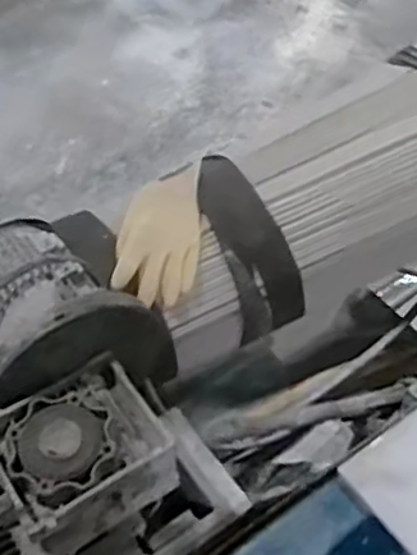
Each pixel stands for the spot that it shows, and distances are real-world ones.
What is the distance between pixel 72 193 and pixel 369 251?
998 millimetres

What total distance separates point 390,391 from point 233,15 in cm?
176.7

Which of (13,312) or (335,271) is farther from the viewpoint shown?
(335,271)

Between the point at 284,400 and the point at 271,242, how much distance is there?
8.47 inches

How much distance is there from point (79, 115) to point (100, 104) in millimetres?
72

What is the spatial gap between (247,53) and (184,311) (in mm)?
1549

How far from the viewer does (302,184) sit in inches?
39.65

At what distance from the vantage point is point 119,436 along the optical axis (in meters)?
0.68

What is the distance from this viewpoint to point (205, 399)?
104.0 cm

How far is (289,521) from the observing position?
68.8cm

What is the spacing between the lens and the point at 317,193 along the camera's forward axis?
1.00m

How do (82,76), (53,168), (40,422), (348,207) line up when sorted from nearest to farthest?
(40,422)
(348,207)
(53,168)
(82,76)

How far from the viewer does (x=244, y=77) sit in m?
2.23

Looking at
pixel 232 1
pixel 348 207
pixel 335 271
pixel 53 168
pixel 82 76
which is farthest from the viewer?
pixel 232 1

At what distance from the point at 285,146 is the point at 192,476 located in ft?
1.66

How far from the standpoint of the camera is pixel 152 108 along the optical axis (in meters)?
2.14

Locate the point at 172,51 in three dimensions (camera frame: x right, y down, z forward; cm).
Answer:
(-11.4, -70.9, 231.1)

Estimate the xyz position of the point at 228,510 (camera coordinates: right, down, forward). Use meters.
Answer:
(0.018, 0.220, 0.723)

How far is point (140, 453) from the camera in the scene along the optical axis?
66.9 centimetres

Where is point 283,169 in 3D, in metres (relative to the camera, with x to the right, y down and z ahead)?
(0.103, -0.149, 1.028)

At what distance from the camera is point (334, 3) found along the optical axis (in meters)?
2.36

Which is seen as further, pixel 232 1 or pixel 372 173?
pixel 232 1

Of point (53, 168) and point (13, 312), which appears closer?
point (13, 312)
